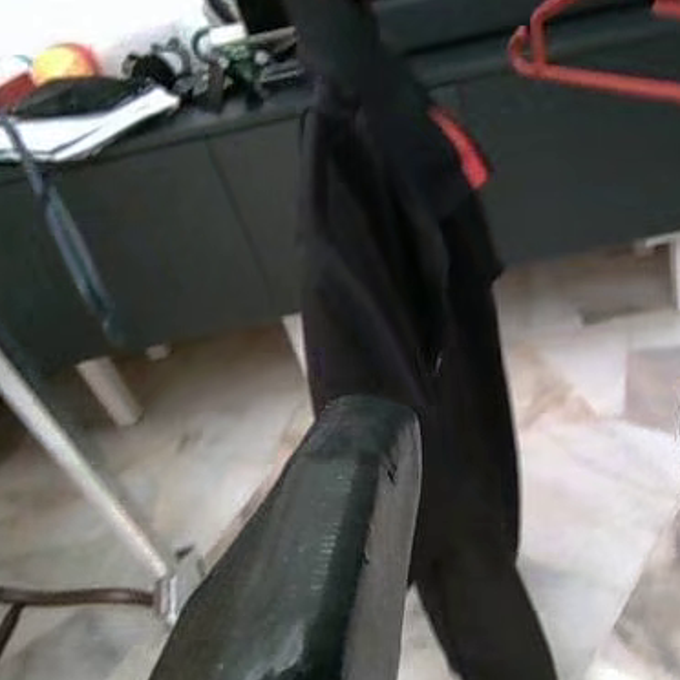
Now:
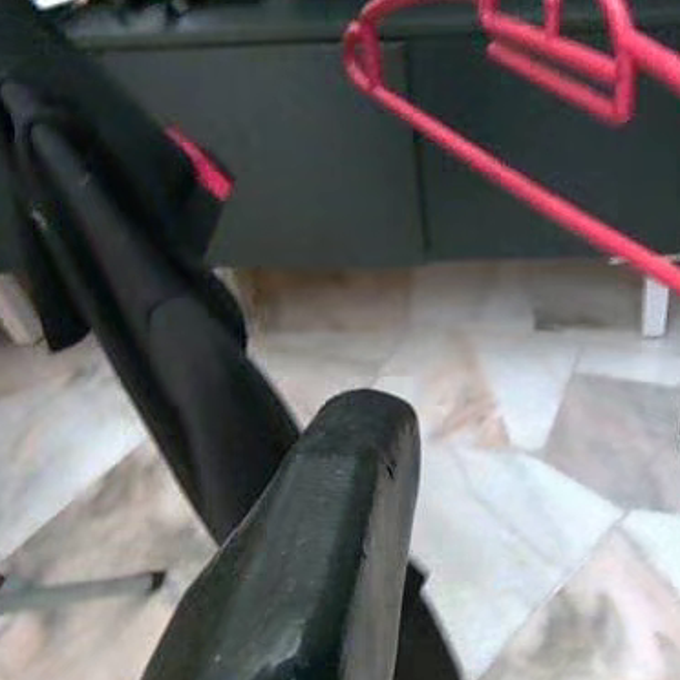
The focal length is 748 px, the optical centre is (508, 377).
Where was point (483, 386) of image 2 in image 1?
[554, 376]
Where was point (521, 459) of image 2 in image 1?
[608, 424]
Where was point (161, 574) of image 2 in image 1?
hidden
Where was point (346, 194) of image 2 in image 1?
hidden
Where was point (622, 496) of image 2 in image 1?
out of view
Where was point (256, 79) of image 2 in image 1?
hidden
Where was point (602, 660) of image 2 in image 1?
out of view
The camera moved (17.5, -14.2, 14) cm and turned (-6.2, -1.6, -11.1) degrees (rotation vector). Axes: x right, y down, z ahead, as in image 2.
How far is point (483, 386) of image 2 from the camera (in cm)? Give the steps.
In image 1: (554, 376)
Lens distortion: small
Corrected for the turn = (554, 376) rotated by (6.2, 1.6, 11.1) degrees = (582, 306)
Disparity in x = 582 - 483 = 99 px
Pixels from centre = 582 - 508 = 74 px
Depth = (focal length · move right - pixels from centre · move ahead) / disparity = (748 · 17.5 - 74 · 14) / 99 = (13090 - 1036) / 99 = 12054 / 99 = 121.8 cm
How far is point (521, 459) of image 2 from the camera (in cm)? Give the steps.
In image 1: (608, 424)
Lens distortion: small
Corrected for the turn = (608, 424) rotated by (6.2, 1.6, 11.1) degrees = (626, 364)
Disparity in x = 626 - 521 = 105 px
Pixels from centre = 626 - 508 = 118 px
Depth = (focal length · move right - pixels from centre · move ahead) / disparity = (748 · 17.5 - 118 · 14) / 105 = (13090 - 1652) / 105 = 11438 / 105 = 108.9 cm
